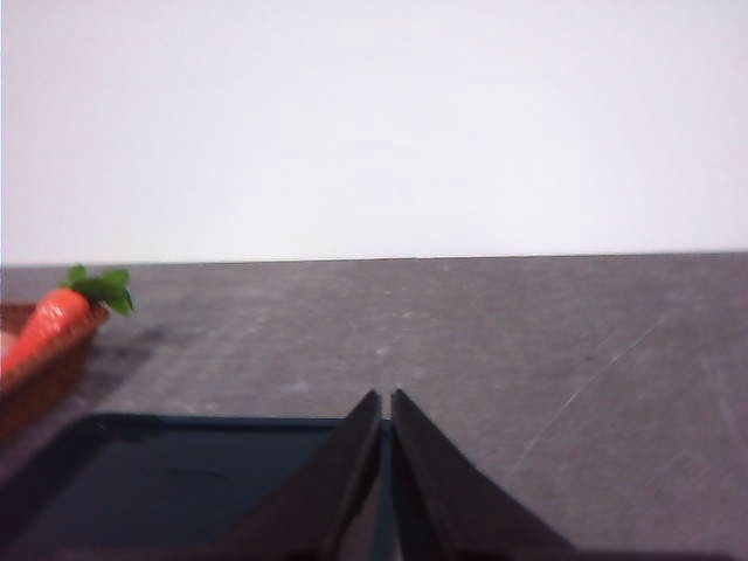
> How far is the brown wicker basket near (x=35, y=385) from the end effector fingertips, in centimeters? Round it.
about 41 centimetres
